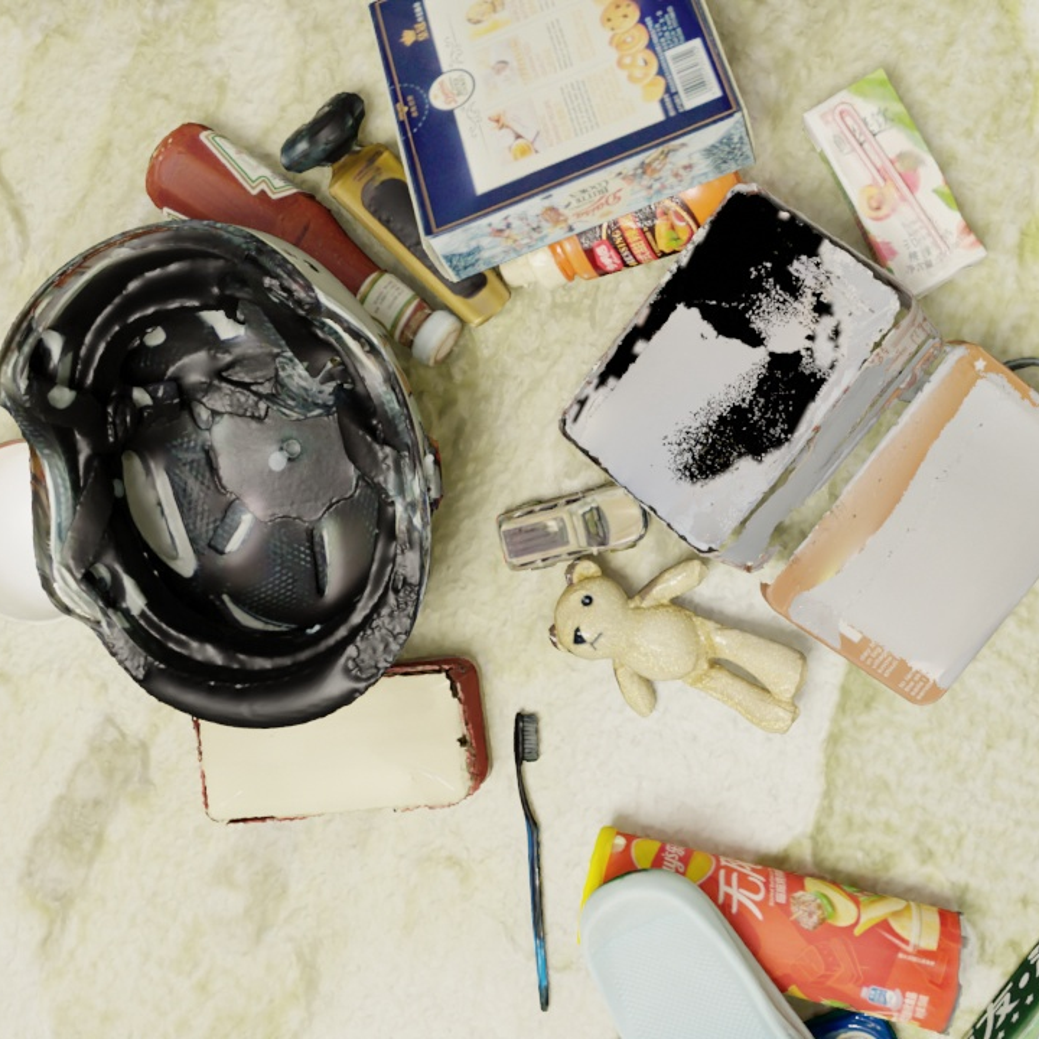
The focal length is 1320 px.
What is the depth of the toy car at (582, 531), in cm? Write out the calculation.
Edge pixels: (500, 546), (648, 513)
Actual span across the line of sight ≈ 9.0 cm
Span in pixels = sqrt((648 - 500)^2 + (546 - 513)^2) = 152 px
Depth = focal length * actual span / span in pixels = 1320 * 9.0 / 152 = 78.2 cm
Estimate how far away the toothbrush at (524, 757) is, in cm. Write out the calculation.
Edge pixels: (529, 710), (541, 1011)
Actual span across the line of sight ≈ 18.5 cm
Span in pixels = sqrt((541 - 529)^2 + (1011 - 710)^2) = 301 px
Depth = focal length * actual span / span in pixels = 1320 * 18.5 / 301 = 81.1 cm
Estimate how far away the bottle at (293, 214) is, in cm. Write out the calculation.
Edge pixels: (153, 150), (461, 329)
Actual span across the line of sight ≈ 21.3 cm
Span in pixels = sqrt((461 - 153)^2 + (329 - 150)^2) = 356 px
Depth = focal length * actual span / span in pixels = 1320 * 21.3 / 356 = 79.0 cm
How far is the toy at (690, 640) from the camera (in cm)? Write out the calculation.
Edge pixels: (549, 627), (806, 661)
Actual span across the line of sight ≈ 15.0 cm
Span in pixels = sqrt((806 - 549)^2 + (661 - 627)^2) = 259 px
Depth = focal length * actual span / span in pixels = 1320 * 15.0 / 259 = 76.4 cm
